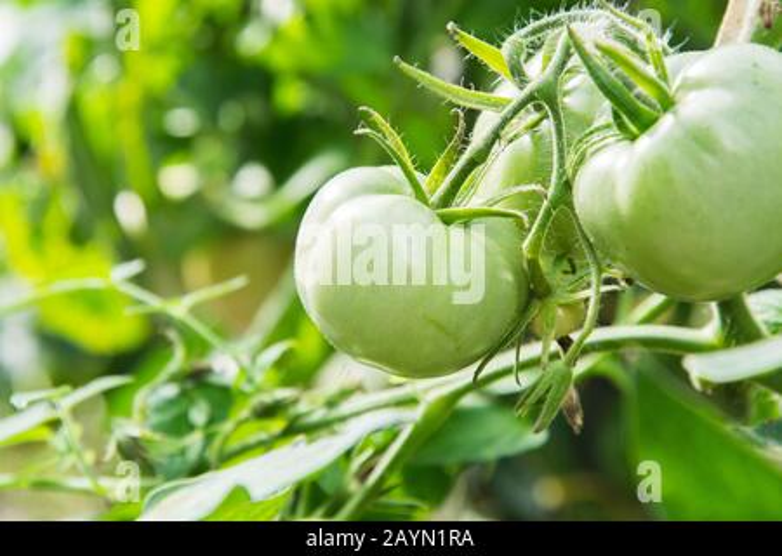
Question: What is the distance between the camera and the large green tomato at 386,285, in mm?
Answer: 570 mm from the camera.

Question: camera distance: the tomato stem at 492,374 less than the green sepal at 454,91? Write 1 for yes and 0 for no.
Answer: 0

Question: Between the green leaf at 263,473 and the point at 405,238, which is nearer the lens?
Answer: The point at 405,238, by the look of it.

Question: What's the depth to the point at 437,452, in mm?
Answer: The depth is 849 mm.

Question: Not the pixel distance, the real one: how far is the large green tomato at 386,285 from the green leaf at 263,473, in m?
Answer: approx 0.118 m

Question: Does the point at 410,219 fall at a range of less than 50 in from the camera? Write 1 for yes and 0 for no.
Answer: 1

